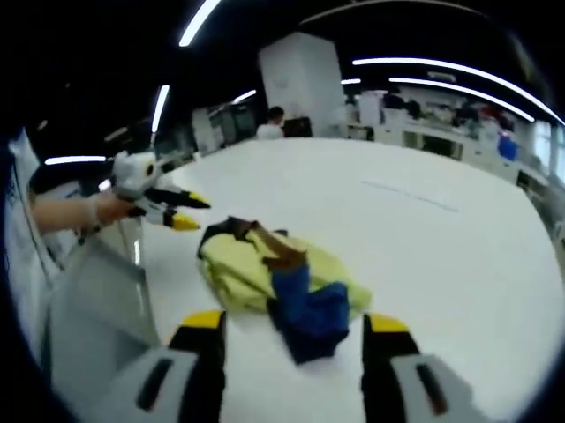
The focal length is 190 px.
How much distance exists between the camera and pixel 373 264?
0.246 metres

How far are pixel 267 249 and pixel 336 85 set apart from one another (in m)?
3.425

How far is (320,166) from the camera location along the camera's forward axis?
0.645 meters

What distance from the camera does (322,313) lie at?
0.494ft

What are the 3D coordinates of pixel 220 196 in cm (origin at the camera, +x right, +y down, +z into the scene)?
(-22.8, -10.1, 56.8)

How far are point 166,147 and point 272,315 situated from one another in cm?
567.1

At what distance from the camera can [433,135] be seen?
1.532 metres

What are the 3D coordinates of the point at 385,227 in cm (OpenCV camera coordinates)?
(17.5, 0.1, 31.0)

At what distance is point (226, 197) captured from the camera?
548 mm

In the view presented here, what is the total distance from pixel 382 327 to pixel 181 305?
27.3cm

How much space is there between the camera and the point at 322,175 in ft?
1.857

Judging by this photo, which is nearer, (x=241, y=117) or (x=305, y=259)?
(x=305, y=259)

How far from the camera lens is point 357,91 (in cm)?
378.4

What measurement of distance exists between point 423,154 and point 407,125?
164.6 cm

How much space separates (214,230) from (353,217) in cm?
27.2

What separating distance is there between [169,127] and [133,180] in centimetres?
555.2

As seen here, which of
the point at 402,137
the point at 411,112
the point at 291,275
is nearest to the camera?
the point at 291,275

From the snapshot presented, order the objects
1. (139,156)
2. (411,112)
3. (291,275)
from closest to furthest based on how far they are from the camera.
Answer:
1. (291,275)
2. (139,156)
3. (411,112)

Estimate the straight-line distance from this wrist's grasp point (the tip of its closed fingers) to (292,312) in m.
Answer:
0.042

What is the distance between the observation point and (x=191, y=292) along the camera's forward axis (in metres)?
0.253

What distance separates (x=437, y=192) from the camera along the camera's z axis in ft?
1.261

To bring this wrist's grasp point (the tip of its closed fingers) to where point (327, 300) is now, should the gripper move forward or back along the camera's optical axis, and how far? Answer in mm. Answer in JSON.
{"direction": "forward", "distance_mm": 30}

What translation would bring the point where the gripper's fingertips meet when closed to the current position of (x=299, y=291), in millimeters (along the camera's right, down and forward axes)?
(-2, 7, 45)

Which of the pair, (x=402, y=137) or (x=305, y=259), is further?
(x=402, y=137)

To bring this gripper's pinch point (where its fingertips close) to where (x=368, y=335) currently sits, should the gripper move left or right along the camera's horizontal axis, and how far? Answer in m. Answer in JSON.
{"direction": "right", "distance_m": 0.030}

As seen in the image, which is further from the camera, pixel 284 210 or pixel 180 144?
pixel 180 144

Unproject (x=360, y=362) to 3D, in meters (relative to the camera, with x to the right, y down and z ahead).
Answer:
(0.071, 0.137, 0.141)
